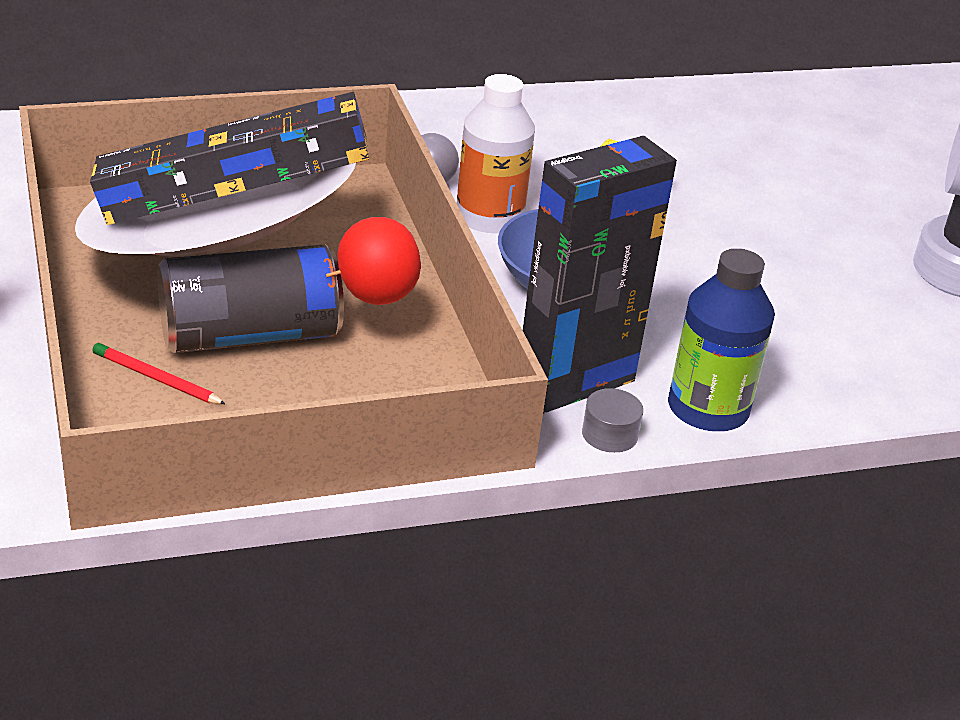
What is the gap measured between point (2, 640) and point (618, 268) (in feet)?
3.288

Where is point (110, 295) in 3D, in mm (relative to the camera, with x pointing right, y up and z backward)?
(-271, 47, -1124)

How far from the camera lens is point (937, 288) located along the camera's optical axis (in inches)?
48.55

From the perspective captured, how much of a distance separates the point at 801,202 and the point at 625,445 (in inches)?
15.38

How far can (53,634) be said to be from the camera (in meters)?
1.722

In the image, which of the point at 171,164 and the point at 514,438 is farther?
the point at 171,164

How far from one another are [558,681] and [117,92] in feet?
4.871

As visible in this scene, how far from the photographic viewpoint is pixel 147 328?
109.7 centimetres

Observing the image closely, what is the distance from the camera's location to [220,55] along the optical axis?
2.862 meters

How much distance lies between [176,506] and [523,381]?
0.230 meters

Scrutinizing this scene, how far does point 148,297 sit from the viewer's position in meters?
1.127

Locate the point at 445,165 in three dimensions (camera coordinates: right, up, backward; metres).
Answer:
(-0.028, 0.160, -1.262)

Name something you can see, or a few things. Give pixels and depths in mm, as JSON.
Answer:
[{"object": "box", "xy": [595, 265], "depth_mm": 1005}, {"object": "bottle", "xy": [723, 345], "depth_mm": 1021}]

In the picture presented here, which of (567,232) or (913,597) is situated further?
(913,597)

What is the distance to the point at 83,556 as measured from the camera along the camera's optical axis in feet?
3.095

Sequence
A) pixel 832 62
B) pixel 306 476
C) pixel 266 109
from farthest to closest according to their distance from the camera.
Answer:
pixel 832 62 > pixel 266 109 > pixel 306 476

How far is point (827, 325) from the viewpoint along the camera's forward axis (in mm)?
1180

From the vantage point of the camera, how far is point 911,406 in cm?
110.8
